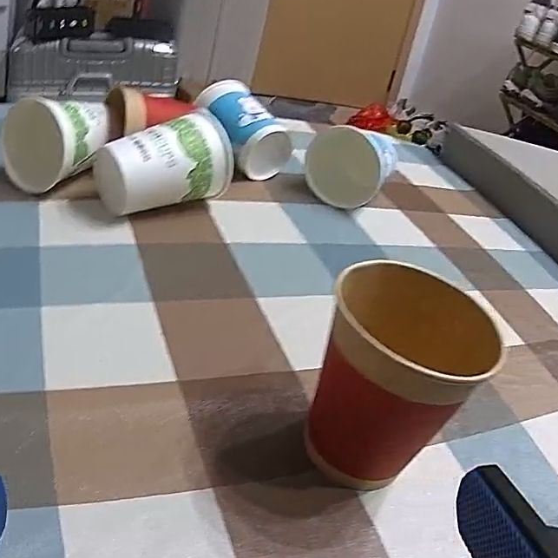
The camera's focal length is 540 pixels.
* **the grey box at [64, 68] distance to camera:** 127.5 centimeters
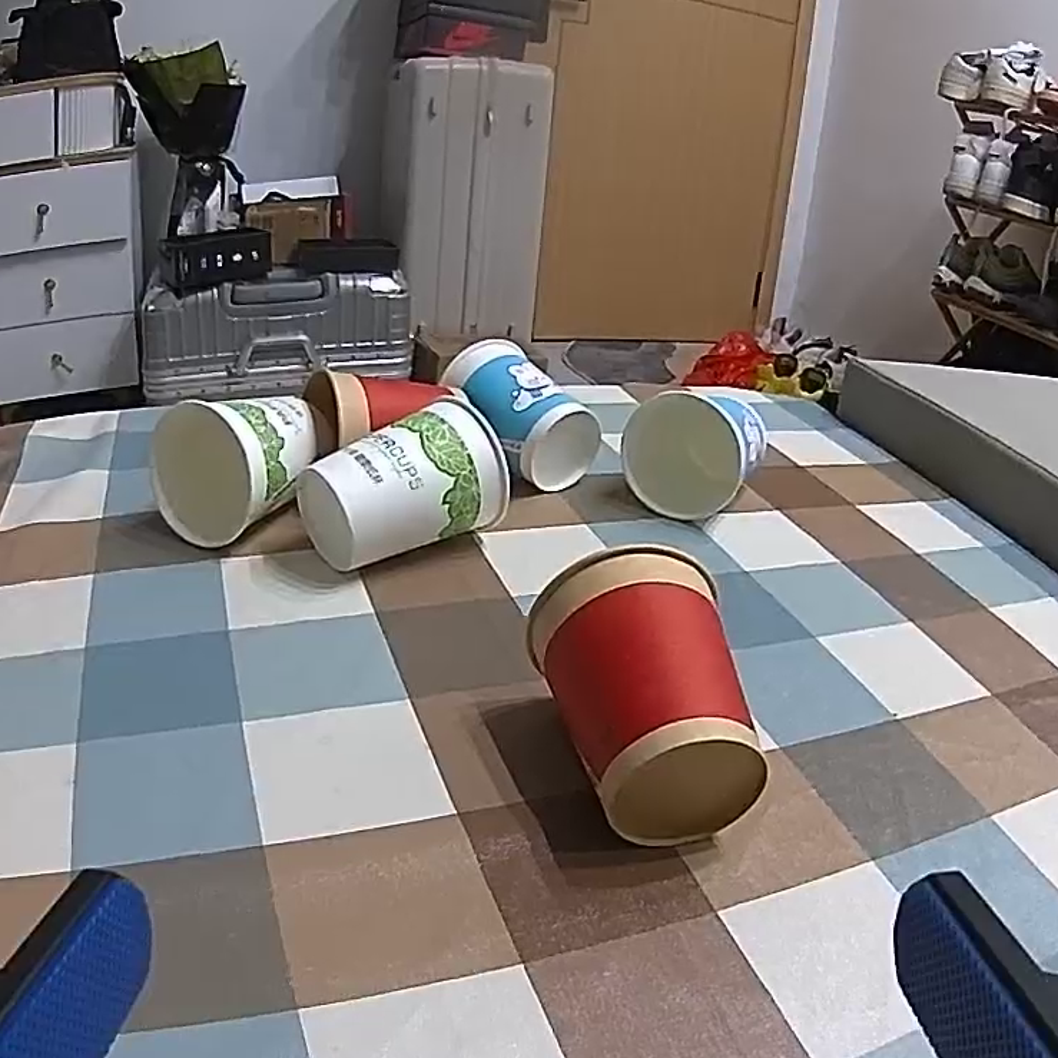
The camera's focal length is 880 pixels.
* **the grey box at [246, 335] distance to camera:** 137.7 centimeters
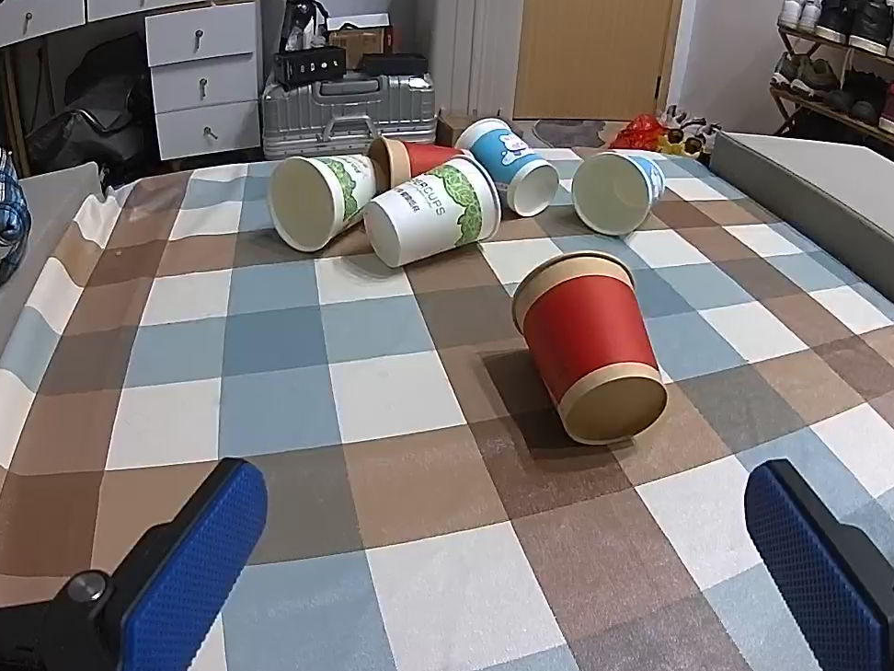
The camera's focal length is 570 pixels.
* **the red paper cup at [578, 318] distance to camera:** 27.4 centimeters
